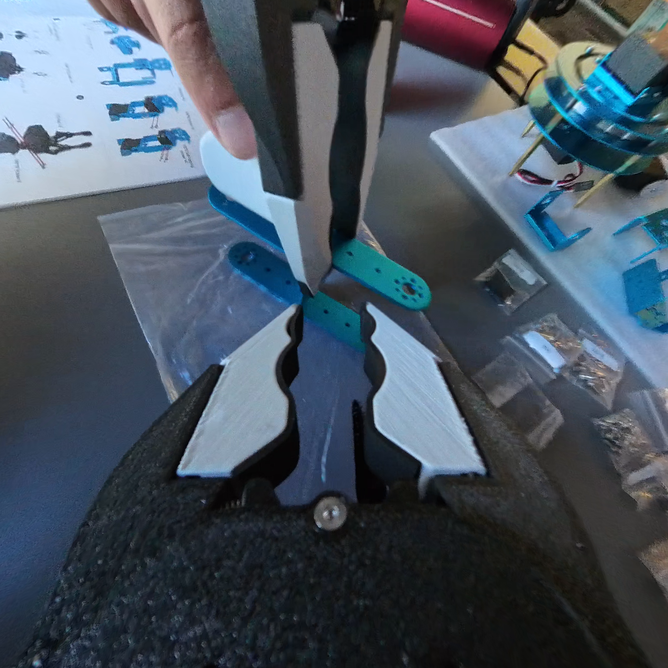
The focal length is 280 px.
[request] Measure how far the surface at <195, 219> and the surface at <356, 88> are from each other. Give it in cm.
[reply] 14.8 centimeters
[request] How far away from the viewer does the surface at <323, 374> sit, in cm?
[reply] 17.9 centimeters
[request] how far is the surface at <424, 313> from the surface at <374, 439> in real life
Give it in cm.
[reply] 15.5 centimeters
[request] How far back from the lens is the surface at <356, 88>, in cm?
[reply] 10.6 centimeters
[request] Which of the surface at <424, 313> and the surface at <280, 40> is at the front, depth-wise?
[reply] The surface at <280, 40>
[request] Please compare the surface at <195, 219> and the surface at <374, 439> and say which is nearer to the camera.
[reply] The surface at <374, 439>
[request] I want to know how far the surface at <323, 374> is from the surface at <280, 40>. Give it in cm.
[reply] 14.8 centimeters
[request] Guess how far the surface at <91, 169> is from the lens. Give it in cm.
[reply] 20.5 centimeters
